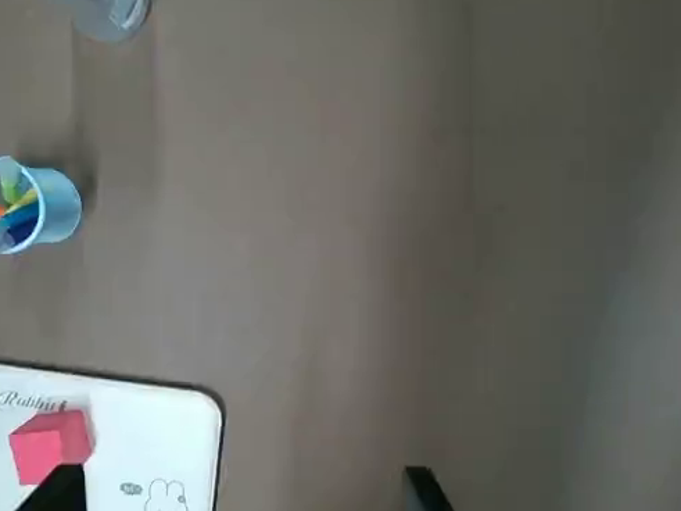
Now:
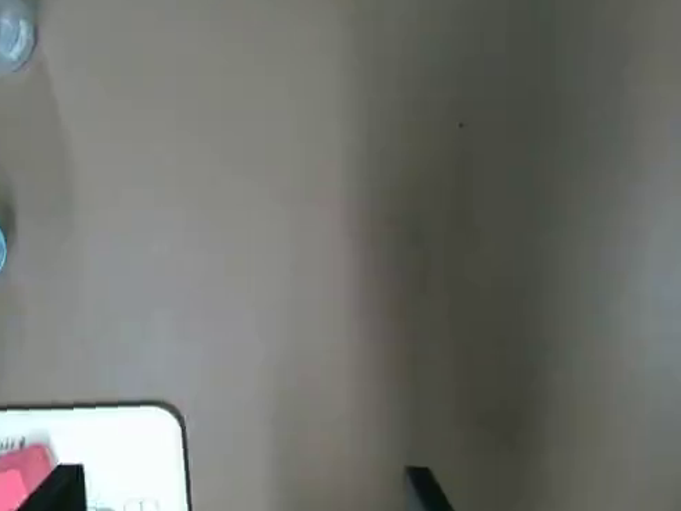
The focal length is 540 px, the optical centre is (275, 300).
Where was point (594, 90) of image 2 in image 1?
out of view
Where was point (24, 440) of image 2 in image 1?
[64, 404]
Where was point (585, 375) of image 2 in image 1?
[633, 433]
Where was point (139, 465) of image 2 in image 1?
[173, 447]
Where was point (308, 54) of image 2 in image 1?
[414, 69]
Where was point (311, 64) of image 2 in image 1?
[415, 79]
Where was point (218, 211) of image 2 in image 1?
[296, 210]
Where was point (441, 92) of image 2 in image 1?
[540, 127]
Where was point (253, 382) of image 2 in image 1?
[300, 384]
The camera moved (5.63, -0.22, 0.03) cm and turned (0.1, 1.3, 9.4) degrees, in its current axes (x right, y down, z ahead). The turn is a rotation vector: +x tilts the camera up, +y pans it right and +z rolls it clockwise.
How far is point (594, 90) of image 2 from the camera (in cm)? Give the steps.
Match in image 1: out of view, so can't triangulate
Depth: about 56.5 cm
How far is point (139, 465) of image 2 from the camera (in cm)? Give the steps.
Match in image 1: (173, 447)
Lens distortion: small
Without the rotation = (173, 447) rotated by (-0.1, -1.3, -9.4) degrees = (186, 464)
Shift in x = 186 - 139 = 47 px
Pixels from centre = 186 - 275 = -89 px
Depth = (focal length * move right - pixels from centre * move ahead) / shift = (540 * 5.63 - (-89) * 0.03) / 47 = (3040.2 - (-2.67)) / 47 = 3042.87 / 47 = 64.7 cm
